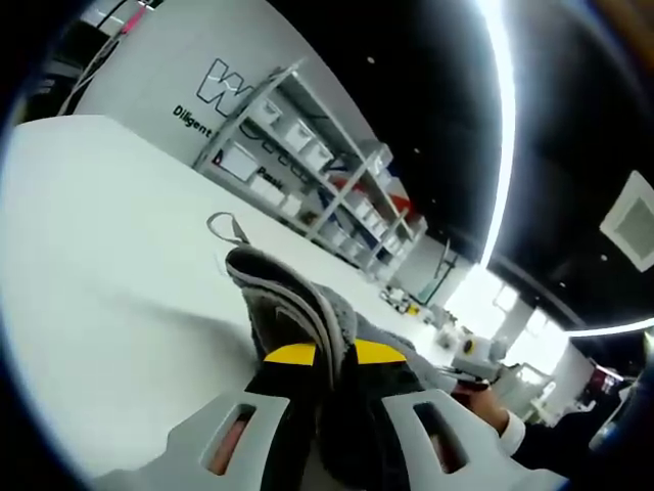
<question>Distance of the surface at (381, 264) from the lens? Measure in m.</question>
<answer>About 4.604 meters</answer>
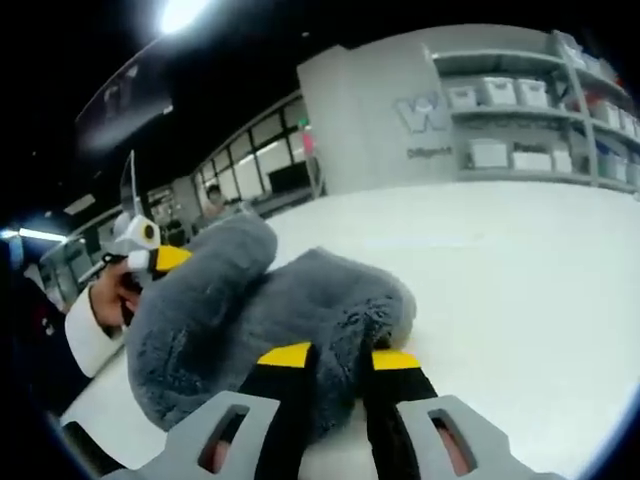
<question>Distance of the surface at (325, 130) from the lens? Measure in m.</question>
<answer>About 2.425 meters</answer>
